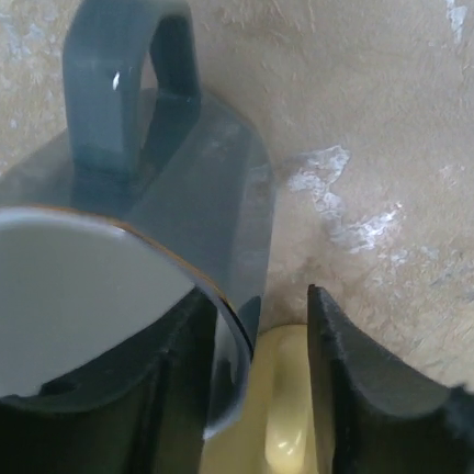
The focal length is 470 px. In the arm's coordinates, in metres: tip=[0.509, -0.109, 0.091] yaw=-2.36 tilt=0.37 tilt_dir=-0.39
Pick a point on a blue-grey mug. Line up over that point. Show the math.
Blue-grey mug: pixel (123, 224)
Where the gripper would land: (261, 292)
Gap right in the image ≈ -0.019 m
Gap up in the image ≈ 0.046 m
Image right, in the arm's axes = (cos(yaw), sin(yaw)) = (cos(-2.36), sin(-2.36)) = (-0.710, -0.704)
Image up, in the arm's axes = (-sin(yaw), cos(yaw)) = (0.704, -0.710)
Move = gap right × image right + gap up × image up = -0.019 × (-0.710, -0.704) + 0.046 × (0.704, -0.710) = (0.046, -0.019) m
Goal = tip + move = (0.509, -0.109) + (0.046, -0.019) = (0.555, -0.128) m
Length of the move = √(0.046² + (-0.019)²) = 0.050 m
Lined up already (within 0.02 m)? 0.050 ≥ 0.02, so no
